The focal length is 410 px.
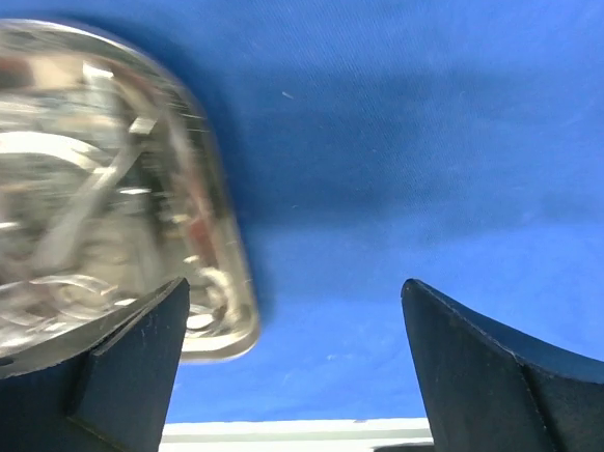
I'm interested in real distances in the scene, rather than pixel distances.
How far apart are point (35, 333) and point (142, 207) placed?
10.9cm

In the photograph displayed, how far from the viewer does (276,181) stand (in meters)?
0.142

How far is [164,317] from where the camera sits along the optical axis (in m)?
0.121

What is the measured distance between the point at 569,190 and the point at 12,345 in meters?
0.261

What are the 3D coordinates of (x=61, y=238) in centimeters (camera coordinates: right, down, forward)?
(-9.5, 0.5, 16.0)

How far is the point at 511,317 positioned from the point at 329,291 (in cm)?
9.3

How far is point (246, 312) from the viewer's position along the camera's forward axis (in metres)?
0.183

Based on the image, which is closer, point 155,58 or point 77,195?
point 155,58

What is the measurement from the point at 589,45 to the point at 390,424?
0.866 ft

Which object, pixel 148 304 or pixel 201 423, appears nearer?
pixel 148 304

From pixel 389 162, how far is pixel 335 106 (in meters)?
0.027

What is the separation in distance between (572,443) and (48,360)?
0.088 metres

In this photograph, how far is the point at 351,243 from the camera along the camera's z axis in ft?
0.529

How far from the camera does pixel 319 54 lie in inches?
4.49

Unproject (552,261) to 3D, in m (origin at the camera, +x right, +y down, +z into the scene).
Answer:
(0.107, 0.015, 0.173)

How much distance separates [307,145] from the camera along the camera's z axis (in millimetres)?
133

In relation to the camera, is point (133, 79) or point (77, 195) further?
point (77, 195)

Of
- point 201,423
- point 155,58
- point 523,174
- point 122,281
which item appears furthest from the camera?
point 201,423

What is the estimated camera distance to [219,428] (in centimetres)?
29.5

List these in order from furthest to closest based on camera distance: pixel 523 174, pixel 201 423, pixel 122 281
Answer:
pixel 201 423 > pixel 122 281 > pixel 523 174

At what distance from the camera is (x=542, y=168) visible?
14.2 cm

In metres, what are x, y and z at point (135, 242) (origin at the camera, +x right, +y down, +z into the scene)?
(-0.066, 0.006, 0.161)

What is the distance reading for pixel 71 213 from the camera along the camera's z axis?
0.152 m
